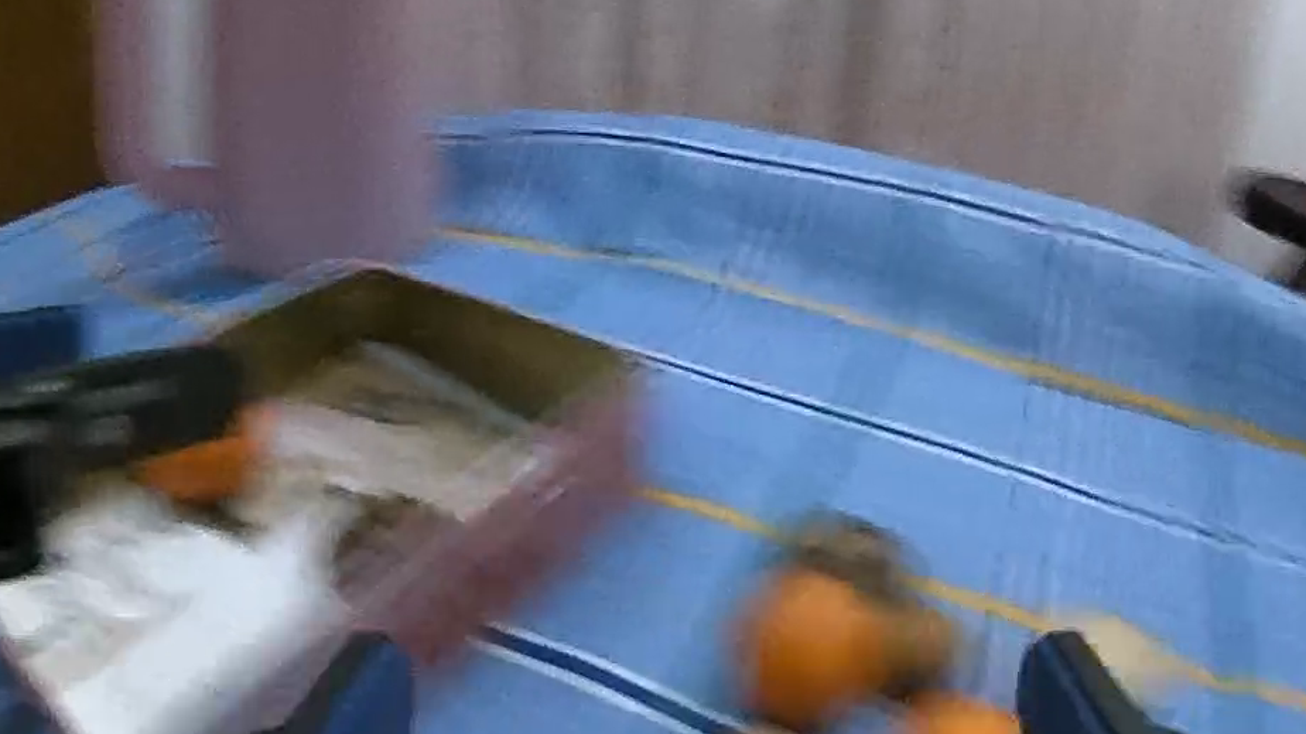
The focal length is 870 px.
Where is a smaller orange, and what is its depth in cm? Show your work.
Position in the image: (810, 641)
Endpoints: (745, 615), (874, 692)
Size in the image = √((874 − 745)² + (692 − 615)²) = 150 px
Physical size ≈ 3.6 cm
Depth = focal length × physical size ÷ size in the image = 870 × 3.6 ÷ 150 = 20.9 cm
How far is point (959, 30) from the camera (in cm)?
137.0
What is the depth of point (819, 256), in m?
0.419
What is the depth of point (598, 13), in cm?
102.3
